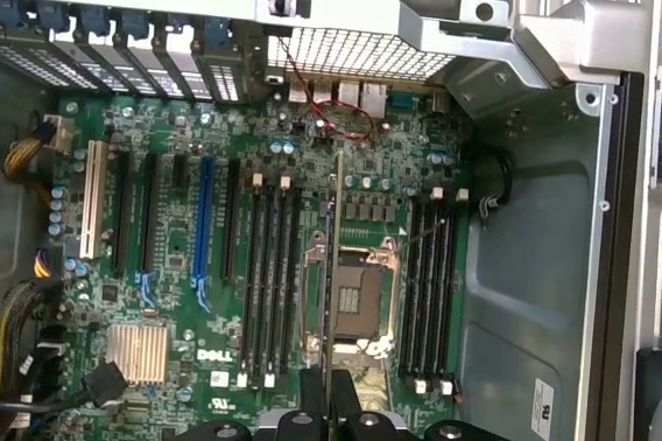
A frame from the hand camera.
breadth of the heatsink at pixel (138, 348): 4.4 cm
